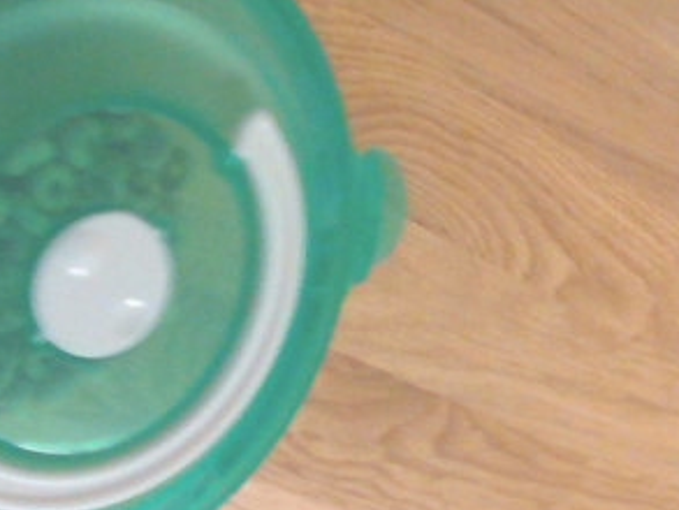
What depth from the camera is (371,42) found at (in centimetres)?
46.7

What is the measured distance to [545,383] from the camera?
0.548m

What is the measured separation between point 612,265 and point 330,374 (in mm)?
138

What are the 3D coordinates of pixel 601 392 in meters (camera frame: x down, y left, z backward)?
(0.055, -0.104, -0.568)

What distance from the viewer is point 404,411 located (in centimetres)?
50.7

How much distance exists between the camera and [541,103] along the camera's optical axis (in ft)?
1.702

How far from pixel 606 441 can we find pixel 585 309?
0.193ft

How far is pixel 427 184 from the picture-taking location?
1.619 ft

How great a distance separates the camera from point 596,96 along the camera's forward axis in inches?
21.06

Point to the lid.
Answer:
(1, 219)

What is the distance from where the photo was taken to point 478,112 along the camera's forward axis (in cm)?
50.1

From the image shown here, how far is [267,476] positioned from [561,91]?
17.8cm

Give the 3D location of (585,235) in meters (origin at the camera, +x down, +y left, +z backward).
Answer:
(-0.008, -0.094, -0.546)

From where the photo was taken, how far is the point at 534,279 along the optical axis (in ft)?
1.752

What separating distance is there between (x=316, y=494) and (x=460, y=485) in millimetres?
66
